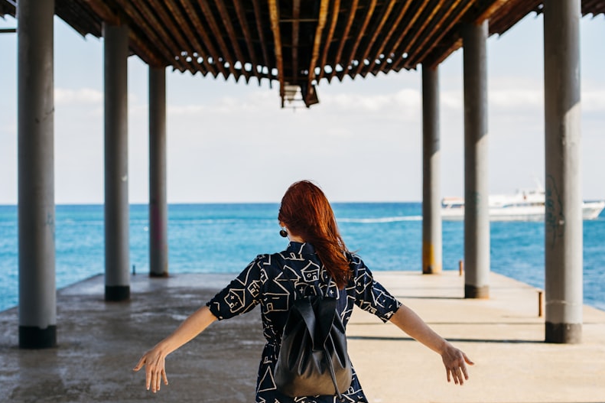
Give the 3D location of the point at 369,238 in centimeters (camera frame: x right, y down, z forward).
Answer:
(621, 343, 6773)

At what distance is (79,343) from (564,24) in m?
7.19

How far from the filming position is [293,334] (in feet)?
8.43

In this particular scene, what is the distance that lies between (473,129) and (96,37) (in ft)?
26.8

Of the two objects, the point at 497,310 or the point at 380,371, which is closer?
the point at 380,371

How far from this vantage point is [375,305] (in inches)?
113

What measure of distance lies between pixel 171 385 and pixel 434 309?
6.27 meters

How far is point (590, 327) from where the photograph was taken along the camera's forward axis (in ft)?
32.6

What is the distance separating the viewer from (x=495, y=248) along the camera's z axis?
53.6 meters

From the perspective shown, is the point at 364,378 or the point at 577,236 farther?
the point at 577,236

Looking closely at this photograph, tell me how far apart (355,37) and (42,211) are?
7.91m

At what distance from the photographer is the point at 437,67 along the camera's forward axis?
17.8 meters

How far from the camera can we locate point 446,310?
12.0 m

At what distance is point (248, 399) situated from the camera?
20.9 ft

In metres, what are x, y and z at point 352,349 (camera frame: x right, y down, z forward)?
(0.60, 1.79, 8.72)

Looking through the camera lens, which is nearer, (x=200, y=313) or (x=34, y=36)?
(x=200, y=313)

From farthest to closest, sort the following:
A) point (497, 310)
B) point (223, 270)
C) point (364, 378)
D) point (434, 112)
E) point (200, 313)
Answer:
point (223, 270), point (434, 112), point (497, 310), point (364, 378), point (200, 313)

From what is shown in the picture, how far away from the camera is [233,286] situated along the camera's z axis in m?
2.76

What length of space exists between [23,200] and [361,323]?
5085 mm

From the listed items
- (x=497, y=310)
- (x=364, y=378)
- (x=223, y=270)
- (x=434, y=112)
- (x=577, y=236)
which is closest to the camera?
(x=364, y=378)

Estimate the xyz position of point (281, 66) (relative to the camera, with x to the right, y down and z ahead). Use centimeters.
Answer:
(-49, -308, 1666)

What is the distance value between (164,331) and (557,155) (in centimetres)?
576

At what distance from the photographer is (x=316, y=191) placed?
2841mm
